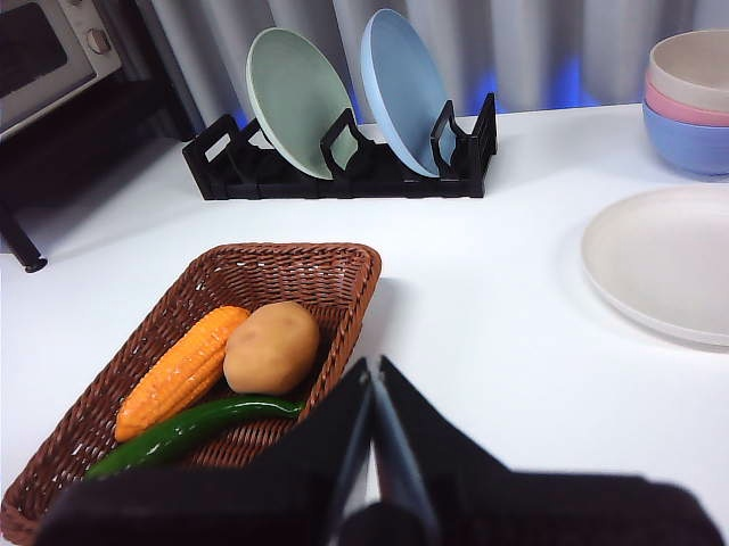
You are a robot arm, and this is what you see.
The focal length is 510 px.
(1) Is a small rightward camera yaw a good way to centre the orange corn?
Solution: No.
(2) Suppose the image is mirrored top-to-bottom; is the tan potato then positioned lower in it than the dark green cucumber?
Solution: Yes.
